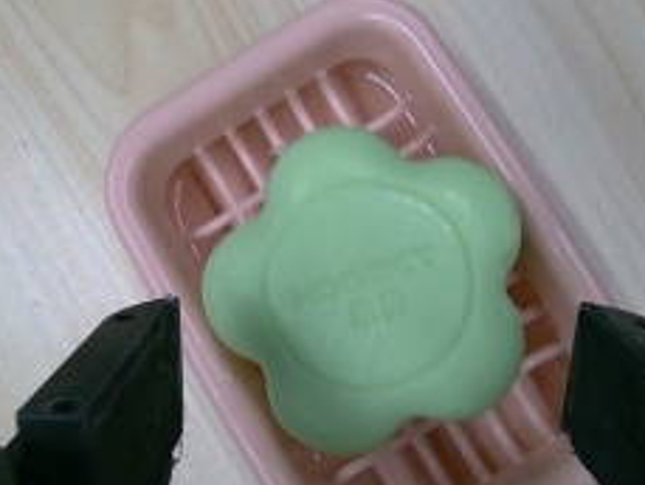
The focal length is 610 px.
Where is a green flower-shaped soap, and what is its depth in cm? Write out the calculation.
Pixel: (367, 305)
Edges: (358, 130), (367, 451)
Size in pixels = √((367 − 358)² + (451 − 130)²) = 321 px
Actual size ≈ 6.3 cm
Distance = focal length × actual size / size in pixels = 610 × 6.3 / 321 = 12.0 cm
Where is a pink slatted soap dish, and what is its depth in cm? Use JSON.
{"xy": [156, 167], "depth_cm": 14.1}
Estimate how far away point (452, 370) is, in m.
0.114
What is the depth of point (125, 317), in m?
0.091
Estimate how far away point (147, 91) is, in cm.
17.3
